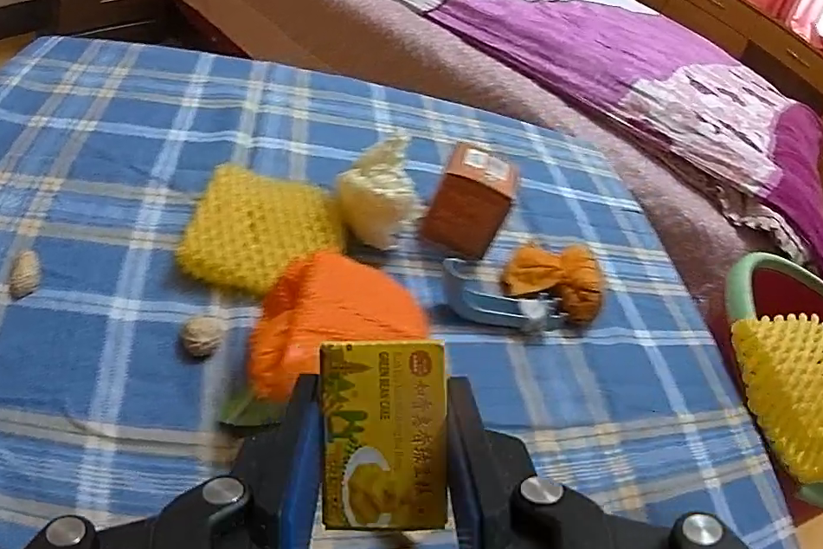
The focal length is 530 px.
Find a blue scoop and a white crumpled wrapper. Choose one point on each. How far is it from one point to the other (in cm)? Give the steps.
Blue scoop: pixel (485, 300), depth ~ 29.0 cm
White crumpled wrapper: pixel (374, 194), depth ~ 27.4 cm
Gap in the image plane ~ 8.3 cm
Depth gap = 29.0 - 27.4 = 1.6 cm
Total distance = sqrt(gap in the image plane**2 + depth gap**2) = sqrt(8.3**2 + 1.6**2) = 8.5 cm
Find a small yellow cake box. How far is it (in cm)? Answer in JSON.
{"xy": [383, 425], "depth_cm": 10.4}
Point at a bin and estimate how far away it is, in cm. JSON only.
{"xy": [765, 277], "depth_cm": 40.7}
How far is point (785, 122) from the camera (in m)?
1.10
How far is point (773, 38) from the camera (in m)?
2.20
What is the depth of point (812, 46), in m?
2.05
